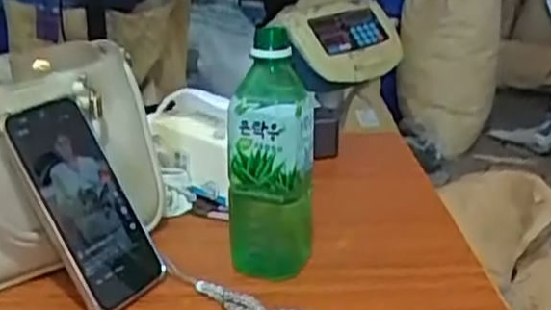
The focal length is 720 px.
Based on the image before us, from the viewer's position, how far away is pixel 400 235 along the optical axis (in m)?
0.66

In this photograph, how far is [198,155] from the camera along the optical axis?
71.9 cm

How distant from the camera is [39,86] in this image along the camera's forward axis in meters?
0.56

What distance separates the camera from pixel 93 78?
586 millimetres

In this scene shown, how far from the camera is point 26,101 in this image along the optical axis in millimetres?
555

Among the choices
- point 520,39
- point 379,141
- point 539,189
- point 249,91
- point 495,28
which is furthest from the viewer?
point 520,39

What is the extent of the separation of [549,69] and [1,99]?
2371 mm

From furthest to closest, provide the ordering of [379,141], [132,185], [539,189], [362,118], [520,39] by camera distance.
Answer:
1. [520,39]
2. [362,118]
3. [539,189]
4. [379,141]
5. [132,185]

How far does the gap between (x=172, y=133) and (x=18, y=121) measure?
22.4 cm

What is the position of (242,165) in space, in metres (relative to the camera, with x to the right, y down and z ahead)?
(-0.026, 0.008, 0.561)

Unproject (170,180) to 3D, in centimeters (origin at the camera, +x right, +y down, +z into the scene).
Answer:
(-10.4, 2.6, 71.8)

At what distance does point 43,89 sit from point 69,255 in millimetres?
132

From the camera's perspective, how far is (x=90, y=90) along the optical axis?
0.58 m

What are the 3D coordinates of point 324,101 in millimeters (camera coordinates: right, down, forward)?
(83, -92, 1232)

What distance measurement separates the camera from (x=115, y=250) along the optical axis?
0.56 metres

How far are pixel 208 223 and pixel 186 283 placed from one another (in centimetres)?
11.7

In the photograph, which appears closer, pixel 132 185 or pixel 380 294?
pixel 380 294

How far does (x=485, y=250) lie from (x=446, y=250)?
85.0 cm

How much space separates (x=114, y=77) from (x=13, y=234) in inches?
6.16

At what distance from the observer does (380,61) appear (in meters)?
1.27

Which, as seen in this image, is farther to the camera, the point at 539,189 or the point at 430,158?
the point at 430,158

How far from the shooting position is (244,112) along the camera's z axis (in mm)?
542

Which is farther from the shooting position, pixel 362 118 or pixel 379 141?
pixel 362 118
